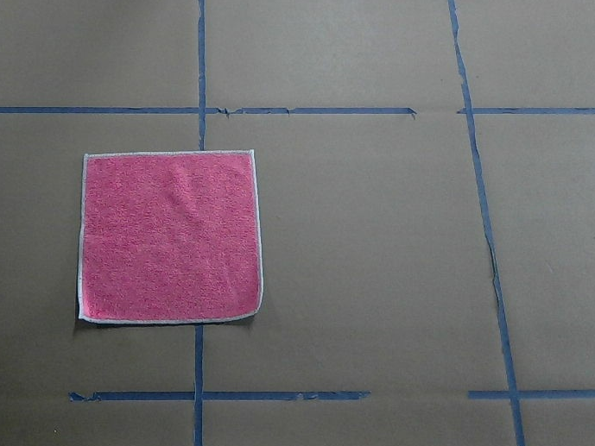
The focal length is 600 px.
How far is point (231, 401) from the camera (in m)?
0.756
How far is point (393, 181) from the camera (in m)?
0.861
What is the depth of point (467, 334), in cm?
78.6
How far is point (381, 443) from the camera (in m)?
0.738
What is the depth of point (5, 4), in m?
0.959
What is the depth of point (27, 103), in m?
0.899
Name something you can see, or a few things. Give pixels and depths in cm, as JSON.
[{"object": "pink towel with grey back", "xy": [165, 236], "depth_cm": 82.5}]
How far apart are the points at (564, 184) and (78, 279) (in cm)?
69.5
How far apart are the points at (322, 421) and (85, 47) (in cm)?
63.3
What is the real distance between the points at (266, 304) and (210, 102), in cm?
30.9
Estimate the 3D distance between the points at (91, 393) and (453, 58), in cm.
71.7
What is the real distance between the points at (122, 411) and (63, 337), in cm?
12.1
